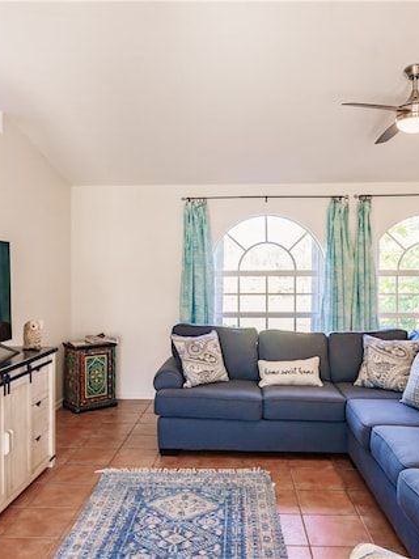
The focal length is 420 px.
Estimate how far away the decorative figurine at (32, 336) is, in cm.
318.4
